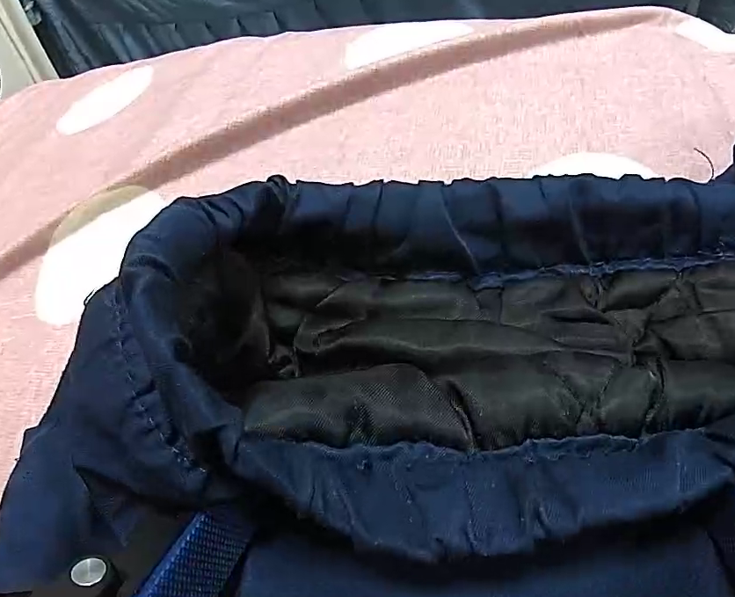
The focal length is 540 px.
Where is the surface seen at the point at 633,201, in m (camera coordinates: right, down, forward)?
(0.073, -0.027, 0.135)

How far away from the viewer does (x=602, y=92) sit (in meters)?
0.217

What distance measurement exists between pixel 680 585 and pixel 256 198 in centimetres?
13.7

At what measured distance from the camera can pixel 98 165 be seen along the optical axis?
25.8 cm

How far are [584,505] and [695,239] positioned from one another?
91 mm

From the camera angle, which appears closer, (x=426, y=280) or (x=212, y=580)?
(x=212, y=580)

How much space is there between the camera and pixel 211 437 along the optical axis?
0.100 m

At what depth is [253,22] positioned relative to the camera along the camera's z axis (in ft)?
2.800

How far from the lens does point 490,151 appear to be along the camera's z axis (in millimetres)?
206

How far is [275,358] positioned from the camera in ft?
0.479

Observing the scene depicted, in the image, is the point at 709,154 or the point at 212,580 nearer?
the point at 212,580

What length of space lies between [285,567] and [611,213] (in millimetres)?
122

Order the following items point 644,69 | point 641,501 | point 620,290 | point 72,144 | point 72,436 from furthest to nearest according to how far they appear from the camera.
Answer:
point 72,144
point 644,69
point 620,290
point 72,436
point 641,501

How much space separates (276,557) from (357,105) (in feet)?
0.648

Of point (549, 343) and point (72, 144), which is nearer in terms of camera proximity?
point (549, 343)

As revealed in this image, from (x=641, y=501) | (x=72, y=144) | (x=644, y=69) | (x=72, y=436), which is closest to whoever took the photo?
(x=641, y=501)

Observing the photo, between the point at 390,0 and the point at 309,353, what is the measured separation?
712mm

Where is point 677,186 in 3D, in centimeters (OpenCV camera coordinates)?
(8.8, -3.3, 13.5)

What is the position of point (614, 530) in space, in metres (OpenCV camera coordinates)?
(0.046, 0.046, 0.090)

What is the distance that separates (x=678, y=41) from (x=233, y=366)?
0.273 meters

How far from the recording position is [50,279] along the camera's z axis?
0.215m

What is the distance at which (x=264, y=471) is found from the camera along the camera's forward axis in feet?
0.324

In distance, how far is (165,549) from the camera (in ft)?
0.268
